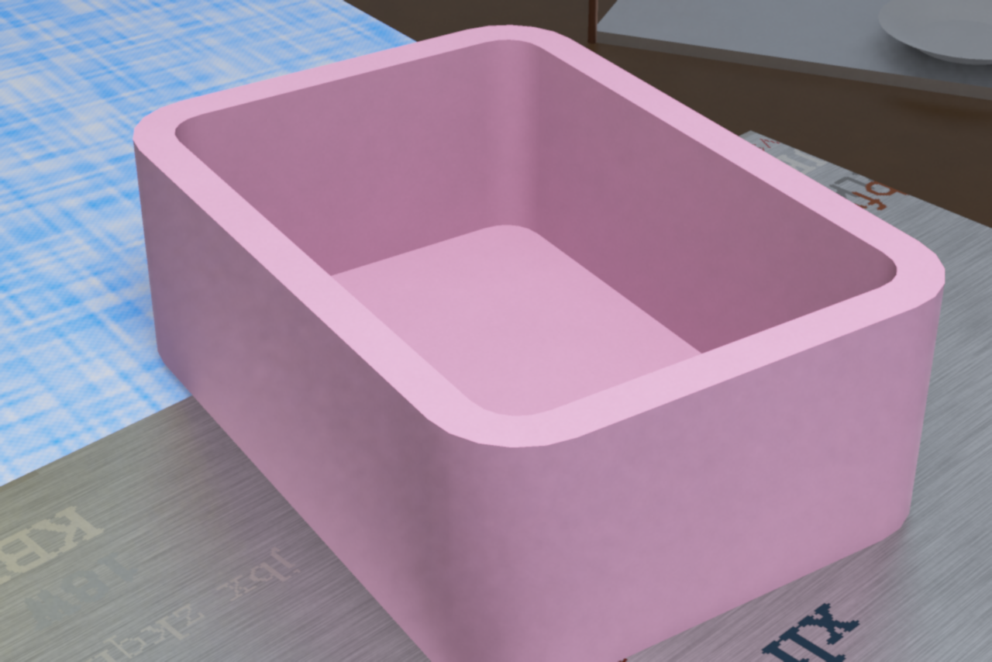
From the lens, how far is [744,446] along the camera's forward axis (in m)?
0.287

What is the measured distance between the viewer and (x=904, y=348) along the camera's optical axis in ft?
0.981

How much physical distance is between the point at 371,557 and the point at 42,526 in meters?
0.064

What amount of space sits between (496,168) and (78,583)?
14.3 cm

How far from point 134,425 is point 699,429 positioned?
124 millimetres

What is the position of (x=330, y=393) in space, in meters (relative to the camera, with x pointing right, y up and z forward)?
(-0.027, -0.010, 0.298)

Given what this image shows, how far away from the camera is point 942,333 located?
0.380m

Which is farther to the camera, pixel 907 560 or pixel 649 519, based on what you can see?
pixel 907 560

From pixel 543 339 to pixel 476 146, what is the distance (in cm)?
5.2

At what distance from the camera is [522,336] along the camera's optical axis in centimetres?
37.3

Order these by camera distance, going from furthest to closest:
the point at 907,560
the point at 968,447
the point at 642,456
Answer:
1. the point at 968,447
2. the point at 907,560
3. the point at 642,456

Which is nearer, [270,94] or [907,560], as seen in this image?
[907,560]

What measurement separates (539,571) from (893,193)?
0.194 meters

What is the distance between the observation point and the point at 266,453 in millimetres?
333

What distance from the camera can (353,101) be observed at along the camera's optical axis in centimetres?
37.6

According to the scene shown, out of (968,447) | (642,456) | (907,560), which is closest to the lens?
(642,456)

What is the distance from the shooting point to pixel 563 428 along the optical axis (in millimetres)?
267

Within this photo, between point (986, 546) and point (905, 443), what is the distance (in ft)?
0.084

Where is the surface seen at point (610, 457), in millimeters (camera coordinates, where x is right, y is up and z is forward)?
(17, -19, 271)

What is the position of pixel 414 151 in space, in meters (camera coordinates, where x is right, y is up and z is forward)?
(-0.018, 0.039, 0.391)

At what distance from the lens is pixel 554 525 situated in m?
0.272

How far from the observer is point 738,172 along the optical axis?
0.339 meters
